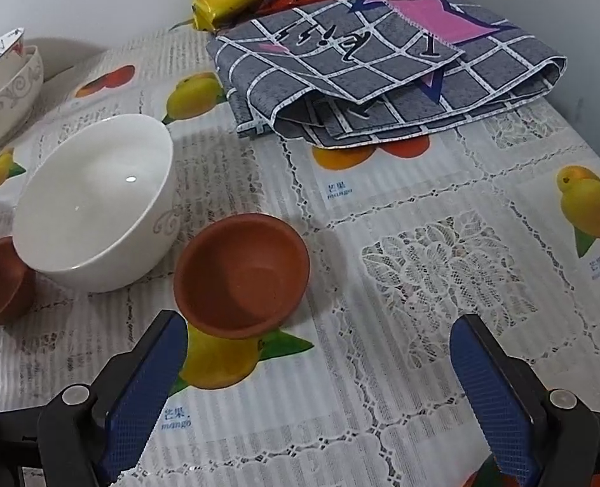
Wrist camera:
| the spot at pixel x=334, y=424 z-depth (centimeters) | 17.0 |
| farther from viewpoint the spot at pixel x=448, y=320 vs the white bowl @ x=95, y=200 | white bowl @ x=95, y=200 |
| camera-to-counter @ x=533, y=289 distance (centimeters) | 18.4 |
